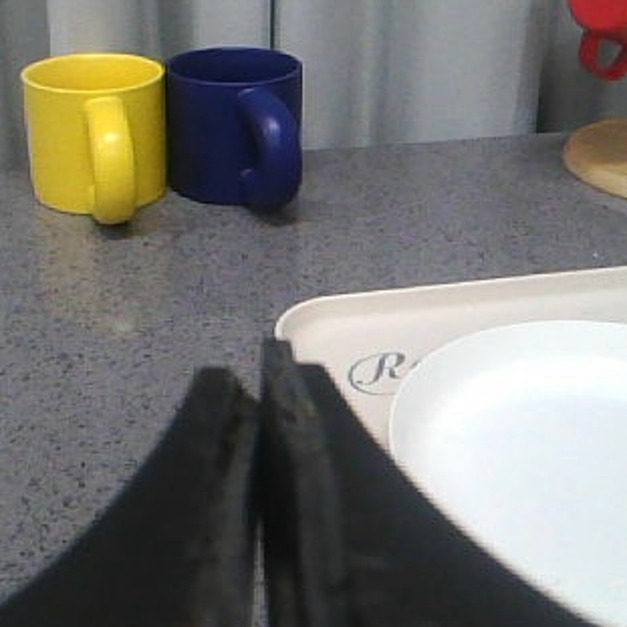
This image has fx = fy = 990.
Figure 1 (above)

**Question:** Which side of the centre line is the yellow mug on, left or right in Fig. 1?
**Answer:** left

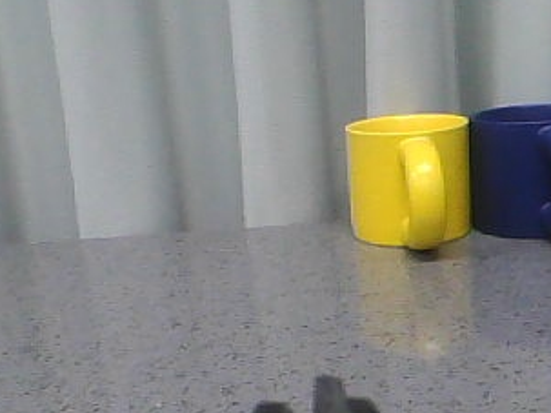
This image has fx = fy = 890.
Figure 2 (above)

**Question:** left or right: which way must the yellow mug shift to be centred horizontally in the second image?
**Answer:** left

